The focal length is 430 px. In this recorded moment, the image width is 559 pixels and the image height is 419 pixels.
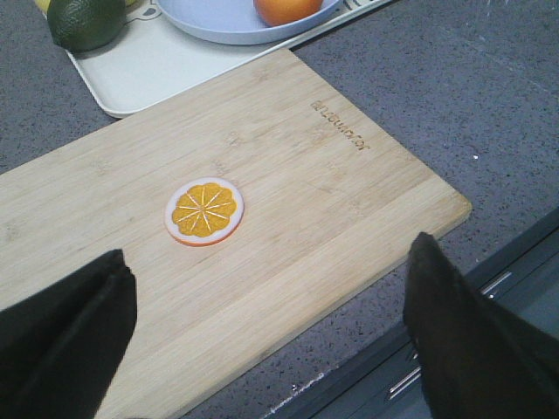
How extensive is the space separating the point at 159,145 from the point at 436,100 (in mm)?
241

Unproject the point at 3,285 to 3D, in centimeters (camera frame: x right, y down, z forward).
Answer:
(-18.3, 6.3, 28.5)

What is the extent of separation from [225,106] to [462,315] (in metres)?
0.320

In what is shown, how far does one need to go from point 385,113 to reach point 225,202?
165 mm

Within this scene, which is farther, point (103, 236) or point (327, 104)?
point (327, 104)

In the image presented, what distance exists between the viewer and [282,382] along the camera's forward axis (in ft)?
0.830

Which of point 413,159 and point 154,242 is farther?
point 413,159

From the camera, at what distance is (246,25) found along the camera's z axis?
18.61 inches

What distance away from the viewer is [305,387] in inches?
9.89

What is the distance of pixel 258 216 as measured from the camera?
0.306 metres

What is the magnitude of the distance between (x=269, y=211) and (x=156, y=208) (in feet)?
0.273

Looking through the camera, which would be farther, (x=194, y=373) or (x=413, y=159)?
(x=413, y=159)

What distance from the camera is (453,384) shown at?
0.087 metres

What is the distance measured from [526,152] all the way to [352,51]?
18.7 cm

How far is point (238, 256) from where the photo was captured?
28.7cm

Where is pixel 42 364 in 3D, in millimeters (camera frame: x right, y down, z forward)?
(-39, 29, 71)

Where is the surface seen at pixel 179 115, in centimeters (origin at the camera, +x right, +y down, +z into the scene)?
(-8.8, -6.5, 37.4)

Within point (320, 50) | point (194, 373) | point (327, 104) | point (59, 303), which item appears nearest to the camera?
point (59, 303)

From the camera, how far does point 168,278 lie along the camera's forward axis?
0.281m

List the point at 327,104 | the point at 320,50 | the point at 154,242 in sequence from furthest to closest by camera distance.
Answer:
the point at 320,50, the point at 327,104, the point at 154,242

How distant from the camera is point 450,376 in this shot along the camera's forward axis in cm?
8.8

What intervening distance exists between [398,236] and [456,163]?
0.301 feet

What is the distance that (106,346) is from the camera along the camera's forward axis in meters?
0.092
